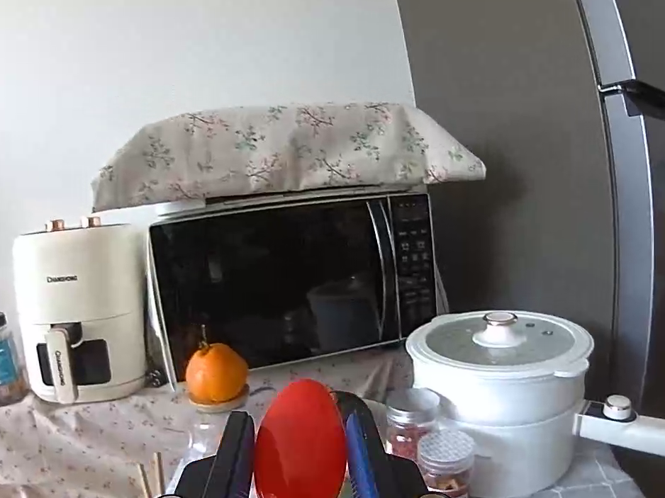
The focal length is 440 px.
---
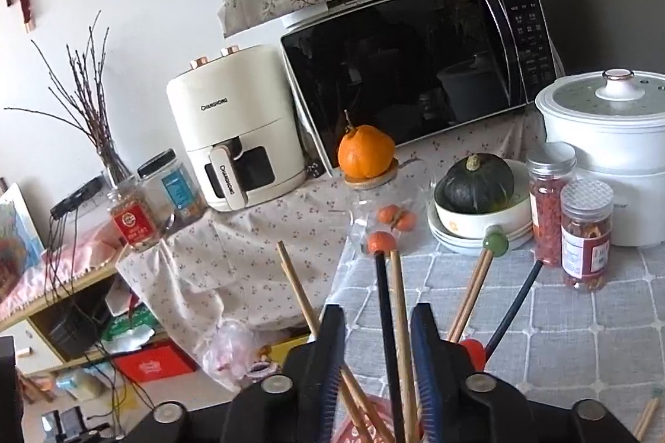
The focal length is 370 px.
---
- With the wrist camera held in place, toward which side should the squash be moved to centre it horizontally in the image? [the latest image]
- left
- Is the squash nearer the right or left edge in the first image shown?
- left
